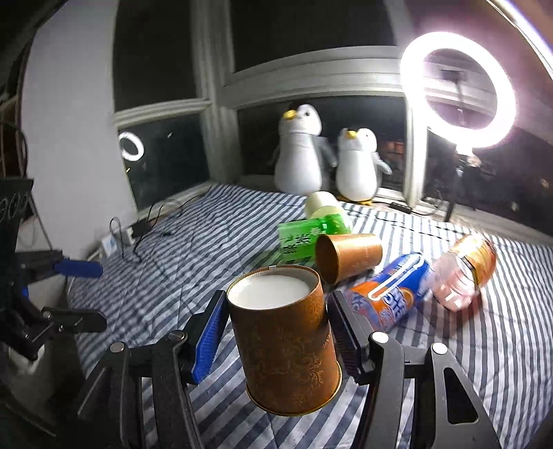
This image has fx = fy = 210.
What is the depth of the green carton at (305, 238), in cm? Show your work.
True size ~ 11.4 cm
Edge pixels: (280, 243), (350, 230)
Size in pixels = sqrt((350 - 280)**2 + (243 - 230)**2) = 71 px
Distance from the camera = focal length * true size / size in pixels = 210 * 11.4 / 71 = 33.7 cm
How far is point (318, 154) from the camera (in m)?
0.567
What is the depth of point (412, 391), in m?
0.141
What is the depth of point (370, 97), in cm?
48.2
